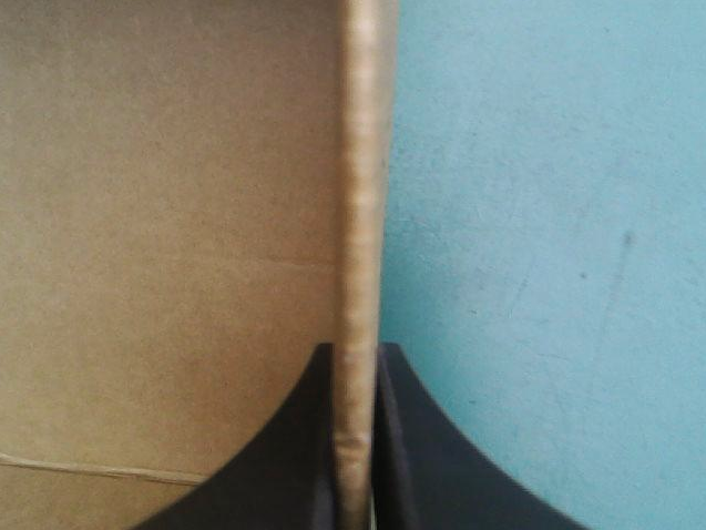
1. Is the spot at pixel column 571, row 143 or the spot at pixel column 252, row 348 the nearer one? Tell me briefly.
Looks like the spot at pixel column 252, row 348.
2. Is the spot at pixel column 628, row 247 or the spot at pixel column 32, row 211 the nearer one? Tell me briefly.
Looks like the spot at pixel column 32, row 211.
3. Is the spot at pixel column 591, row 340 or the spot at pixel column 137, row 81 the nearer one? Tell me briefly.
Looks like the spot at pixel column 137, row 81.
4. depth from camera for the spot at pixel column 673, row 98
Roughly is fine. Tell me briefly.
About 0.37 metres from the camera.
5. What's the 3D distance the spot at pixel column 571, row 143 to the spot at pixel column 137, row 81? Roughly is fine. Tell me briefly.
Somewhere around 0.30 metres.
